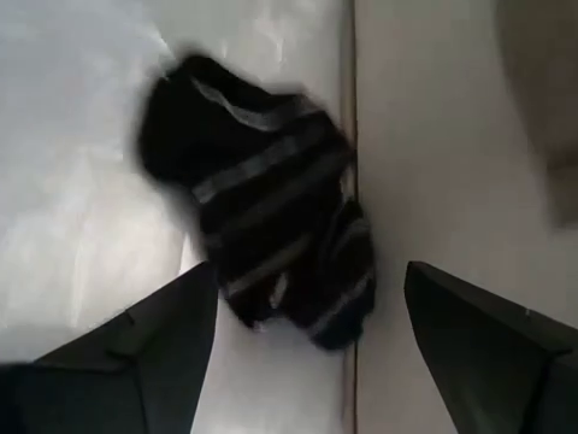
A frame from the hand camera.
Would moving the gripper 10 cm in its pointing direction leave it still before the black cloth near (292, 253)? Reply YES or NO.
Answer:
NO.
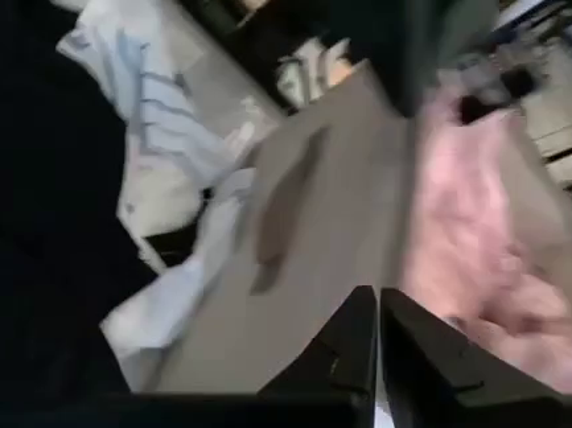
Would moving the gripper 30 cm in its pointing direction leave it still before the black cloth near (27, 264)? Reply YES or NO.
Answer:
NO.
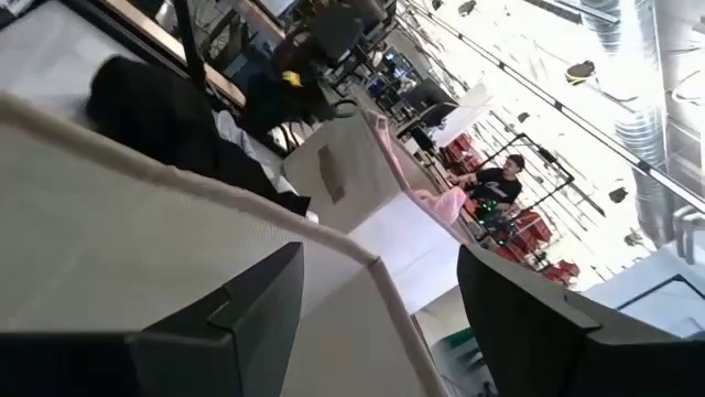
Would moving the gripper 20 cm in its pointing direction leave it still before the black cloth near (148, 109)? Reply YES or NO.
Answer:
YES.
